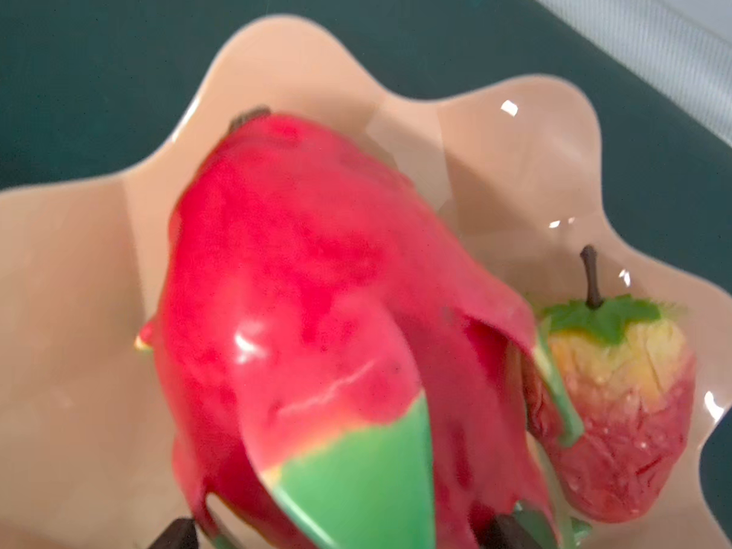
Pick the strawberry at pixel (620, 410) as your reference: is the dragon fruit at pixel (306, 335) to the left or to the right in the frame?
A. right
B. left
B
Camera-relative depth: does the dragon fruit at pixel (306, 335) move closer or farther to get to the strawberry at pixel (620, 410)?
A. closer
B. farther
B
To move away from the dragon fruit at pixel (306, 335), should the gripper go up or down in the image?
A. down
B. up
A
